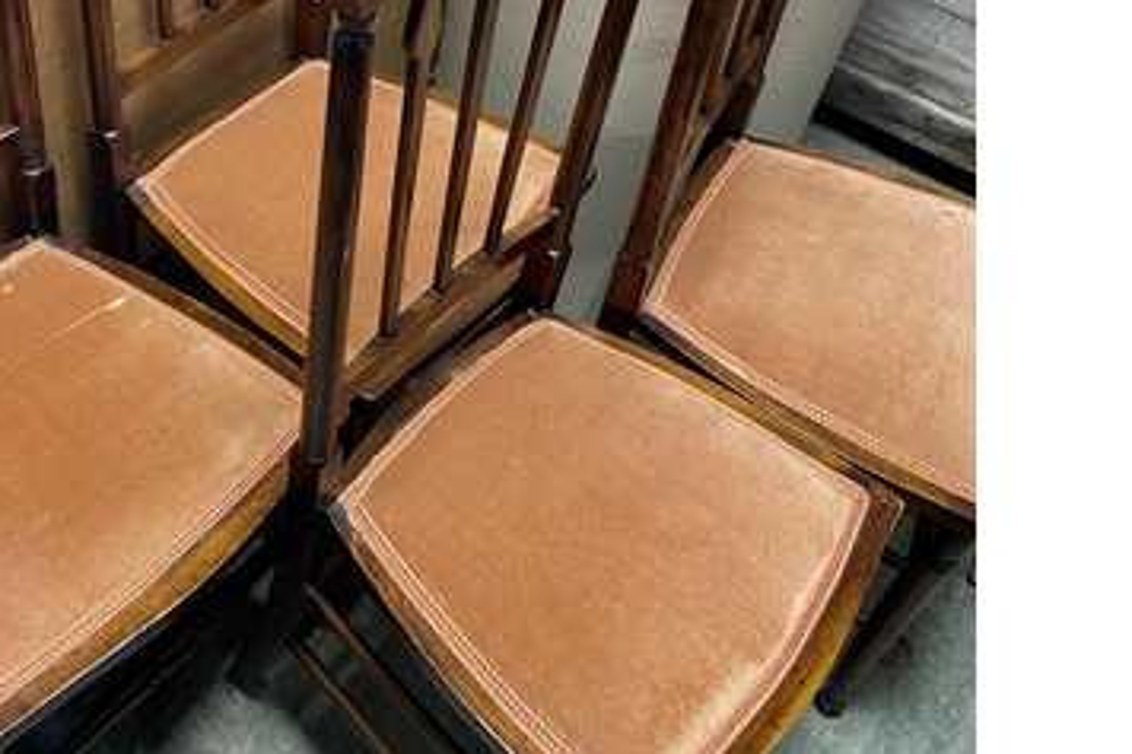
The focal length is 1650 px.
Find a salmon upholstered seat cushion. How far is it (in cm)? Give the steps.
Pixel: (602, 567)
Opposite edges: (449, 383), (748, 726)
Apparent size = sqrt((748 - 449)**2 + (726 - 383)**2) = 455 px
Real size ~ 29.3 cm
Distance = focal length * real size / apparent size = 1650 * 29.3 / 455 = 106.3 cm
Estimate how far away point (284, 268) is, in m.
1.234
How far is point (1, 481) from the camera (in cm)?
107.3
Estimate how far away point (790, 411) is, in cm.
118.1
